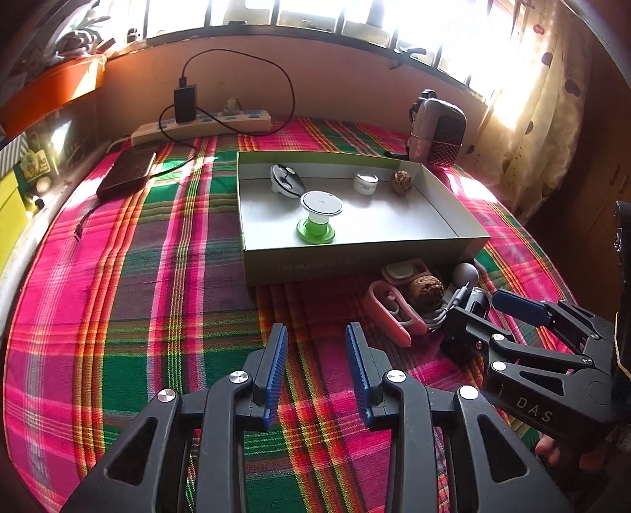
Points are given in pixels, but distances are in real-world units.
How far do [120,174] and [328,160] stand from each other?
10.43 inches

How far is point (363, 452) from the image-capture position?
0.103 m

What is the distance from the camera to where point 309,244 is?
19.8 cm

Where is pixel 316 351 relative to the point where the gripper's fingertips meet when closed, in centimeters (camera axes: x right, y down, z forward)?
(0.0, 1.5, 1.1)

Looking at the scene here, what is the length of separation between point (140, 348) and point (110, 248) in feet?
0.363

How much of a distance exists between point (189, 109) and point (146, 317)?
368 millimetres

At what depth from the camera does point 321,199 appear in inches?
7.37

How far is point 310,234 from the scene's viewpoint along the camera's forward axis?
199 mm

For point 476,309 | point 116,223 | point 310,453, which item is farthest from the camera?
point 116,223

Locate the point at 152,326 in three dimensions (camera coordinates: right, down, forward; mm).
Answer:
(-106, 38, 129)

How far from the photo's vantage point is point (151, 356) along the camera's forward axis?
11.7 cm

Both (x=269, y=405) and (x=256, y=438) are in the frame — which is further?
(x=256, y=438)

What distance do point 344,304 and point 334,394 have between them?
0.064 meters

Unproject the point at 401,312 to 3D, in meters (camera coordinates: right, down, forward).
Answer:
(0.057, 0.030, 0.153)

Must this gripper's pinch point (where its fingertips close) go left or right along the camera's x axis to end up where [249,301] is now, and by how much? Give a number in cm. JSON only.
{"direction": "left", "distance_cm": 4.4}

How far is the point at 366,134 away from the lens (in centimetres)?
46.1

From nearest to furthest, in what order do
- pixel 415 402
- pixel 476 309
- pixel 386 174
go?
pixel 415 402 → pixel 476 309 → pixel 386 174

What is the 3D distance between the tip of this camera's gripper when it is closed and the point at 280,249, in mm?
51

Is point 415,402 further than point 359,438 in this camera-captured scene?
No

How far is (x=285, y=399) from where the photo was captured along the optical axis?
0.119 meters

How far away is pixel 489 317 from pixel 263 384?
20.9cm

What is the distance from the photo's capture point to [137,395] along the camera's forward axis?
9.8 centimetres

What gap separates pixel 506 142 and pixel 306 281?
2.652 feet

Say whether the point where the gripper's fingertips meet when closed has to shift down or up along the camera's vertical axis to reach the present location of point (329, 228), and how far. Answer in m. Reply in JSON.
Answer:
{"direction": "up", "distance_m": 0.069}

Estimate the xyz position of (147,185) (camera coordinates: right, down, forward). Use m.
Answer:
(-0.198, -0.098, 0.225)

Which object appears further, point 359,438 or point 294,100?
point 294,100

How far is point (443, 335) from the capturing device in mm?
162
